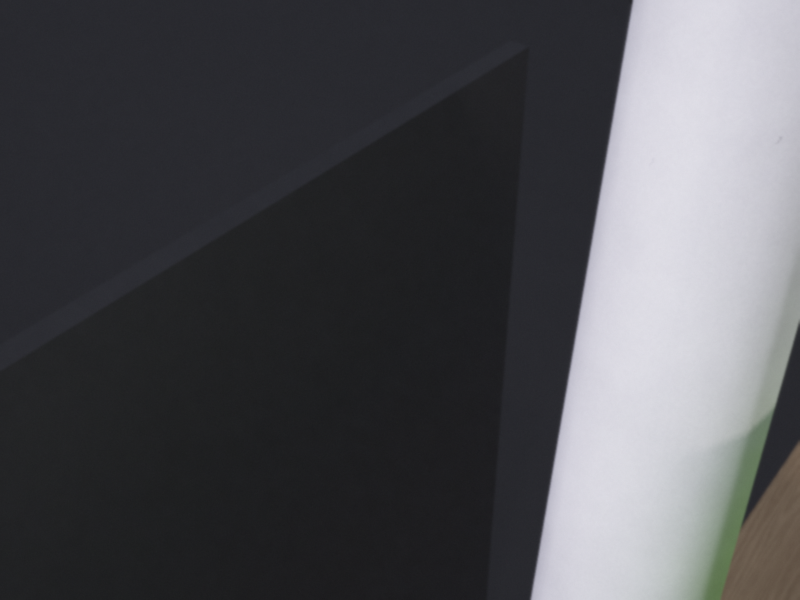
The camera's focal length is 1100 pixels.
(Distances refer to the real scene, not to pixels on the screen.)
Question: Measure how far the point at (489, 75) and the point at (371, 533) are from each other.
Answer: 45.9 cm.

Question: Quick one: the point at (87, 70) nearer the lens than the point at (489, 75)? Return a boolean.
Answer: False

Question: Could you estimate how far the point at (371, 533) is from the camera?
Answer: 108.3 cm.

Question: What depth does the camera see the point at (598, 164) at?
Answer: 247.8 cm.

